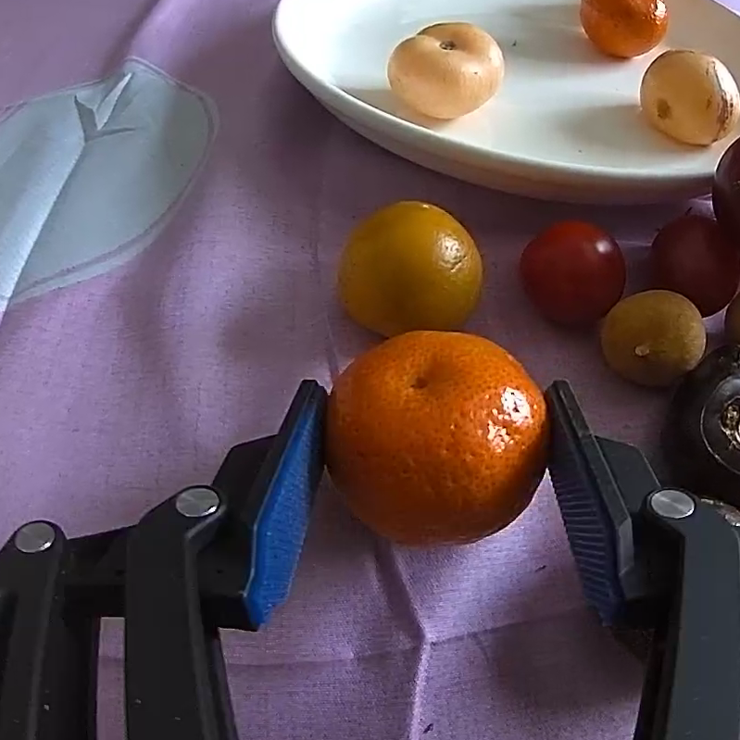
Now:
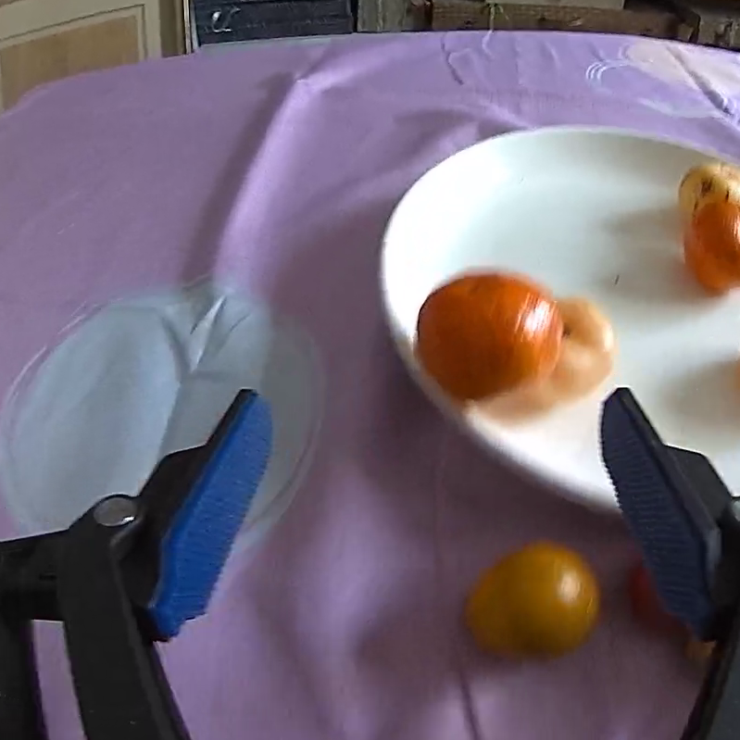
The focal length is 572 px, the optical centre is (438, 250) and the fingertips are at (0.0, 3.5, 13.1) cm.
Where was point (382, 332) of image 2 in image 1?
[276, 69]
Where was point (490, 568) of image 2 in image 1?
[358, 230]
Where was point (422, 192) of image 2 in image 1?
out of view
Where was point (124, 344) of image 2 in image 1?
[38, 126]
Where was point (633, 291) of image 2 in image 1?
[531, 53]
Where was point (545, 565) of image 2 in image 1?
[421, 222]
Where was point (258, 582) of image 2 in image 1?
[127, 289]
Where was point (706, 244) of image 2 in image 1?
[600, 9]
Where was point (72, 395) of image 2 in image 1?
out of view
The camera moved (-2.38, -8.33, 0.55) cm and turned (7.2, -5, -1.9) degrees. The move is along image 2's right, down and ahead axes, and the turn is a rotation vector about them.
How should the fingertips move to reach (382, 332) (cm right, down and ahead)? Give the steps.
In image 1: (276, 69)
Lens distortion: large, but it has little effect on this depth
With the camera's turn undone = (276, 69) rotated by (-7.2, 5, 1.9) degrees = (337, 144)
Parallax in y = 144 - 332 = -188 px
Pixels from centre = 144 - 250 = -106 px
Depth = (focal length × move down - pixels from centre × move ahead) / parallax = (572 × (-8.33) - (-106) × 0.55) / (-188) = (-4764.76 - (-58.3)) / (-188) = -4706.46 / (-188) = 25.0 cm
Right of the camera = (x - centre x) × depth / focal length = (382 - 438) × 25.0 / 572 = -2.4 cm
Down from the camera = (y - centre y) × depth / focal length = (332 - 250) × 25.0 / 572 = 3.6 cm
From the fingertips = (right, down, depth) - fingertips = (-2.4, 3.6, 25.0) - (0.0, 3.5, 13.1) = (-2.4, 0.1, 11.9) cm
Would closing now pinch that exact spot? no
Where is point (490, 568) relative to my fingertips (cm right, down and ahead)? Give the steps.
In image 1: (358, 230)
Lens distortion: too large to triangulate
Depth ≈ 15.4 cm
Right of the camera ≈ 1.6 cm
Down from the camera ≈ 9.6 cm
From the fingertips = (right, down, depth) - fingertips = (1.6, 9.6, 15.4) - (0.0, 3.5, 13.1) = (1.6, 6.1, 2.3) cm
Would closing now pinch that exact spot? no
